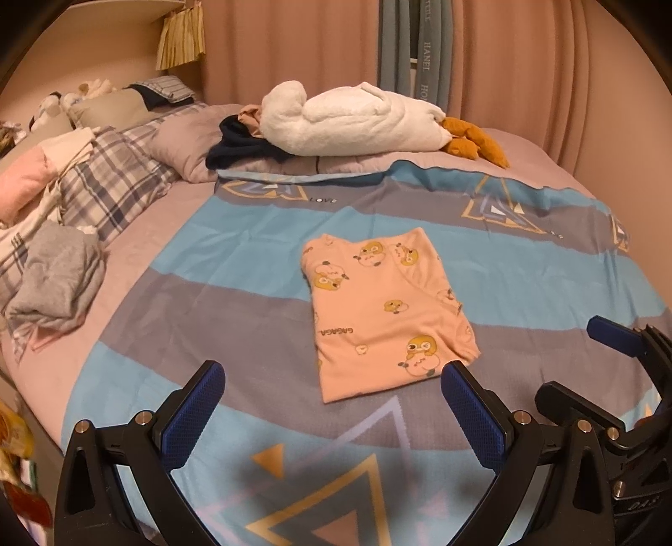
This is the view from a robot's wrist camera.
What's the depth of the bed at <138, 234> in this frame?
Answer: The depth is 48.6 cm.
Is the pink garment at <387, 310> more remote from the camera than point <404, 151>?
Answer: no
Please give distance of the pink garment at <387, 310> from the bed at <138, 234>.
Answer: Just about 59.2 cm.
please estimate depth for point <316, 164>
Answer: 61.0 cm or so.
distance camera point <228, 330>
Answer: Close to 29.4 cm.
